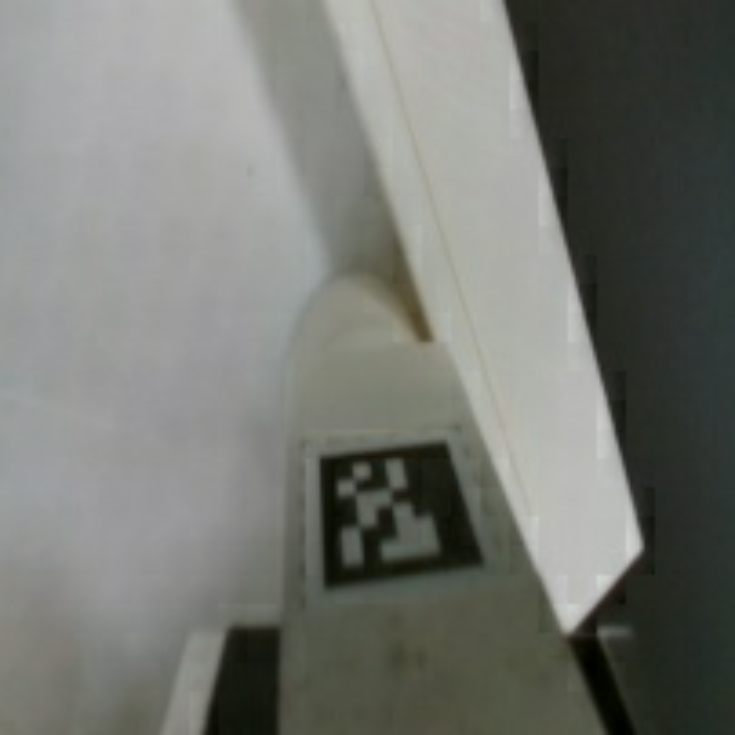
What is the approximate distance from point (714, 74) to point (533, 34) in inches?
1.88

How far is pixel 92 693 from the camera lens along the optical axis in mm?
144

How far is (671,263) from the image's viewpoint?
5.85 inches

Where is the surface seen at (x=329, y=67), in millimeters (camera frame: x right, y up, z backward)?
(-8, 37, -127)

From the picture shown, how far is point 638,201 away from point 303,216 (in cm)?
8.4

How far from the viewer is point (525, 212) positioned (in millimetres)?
114

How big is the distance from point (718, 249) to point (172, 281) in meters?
0.14

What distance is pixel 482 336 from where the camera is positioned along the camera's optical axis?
0.383 feet

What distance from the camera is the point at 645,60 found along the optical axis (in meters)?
0.14

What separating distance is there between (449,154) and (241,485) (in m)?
0.07

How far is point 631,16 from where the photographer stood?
0.446 ft

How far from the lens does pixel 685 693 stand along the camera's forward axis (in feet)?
0.57

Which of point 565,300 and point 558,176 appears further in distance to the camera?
point 558,176

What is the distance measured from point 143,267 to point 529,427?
8.7 centimetres

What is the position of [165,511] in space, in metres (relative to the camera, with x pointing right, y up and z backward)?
(-0.049, -0.019, -0.139)

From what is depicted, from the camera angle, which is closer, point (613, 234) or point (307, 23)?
point (307, 23)

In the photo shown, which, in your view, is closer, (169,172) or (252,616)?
(169,172)

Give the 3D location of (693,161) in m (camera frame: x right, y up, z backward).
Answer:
(0.082, 0.029, -0.144)

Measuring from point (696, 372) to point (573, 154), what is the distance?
0.05 meters

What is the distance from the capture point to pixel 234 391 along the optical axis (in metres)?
0.14

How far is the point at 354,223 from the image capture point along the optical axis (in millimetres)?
133
